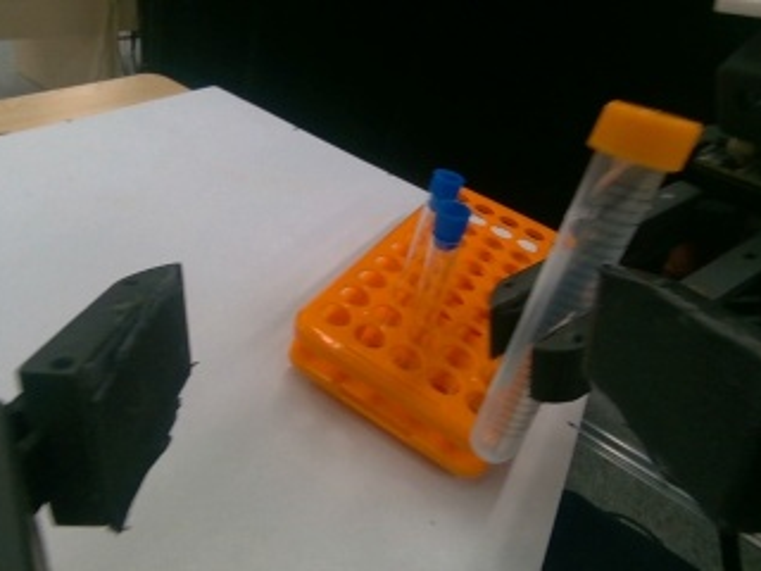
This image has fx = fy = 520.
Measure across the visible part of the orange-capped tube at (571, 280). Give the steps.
Actual span ≈ 10.9 cm
Opposite edges: (483, 458), (656, 112)
Span in pixels = √((656 - 483)² + (458 - 112)²) = 387 px
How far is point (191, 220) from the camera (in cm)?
40.5
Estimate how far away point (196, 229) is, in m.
0.40
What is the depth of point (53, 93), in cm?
55.6
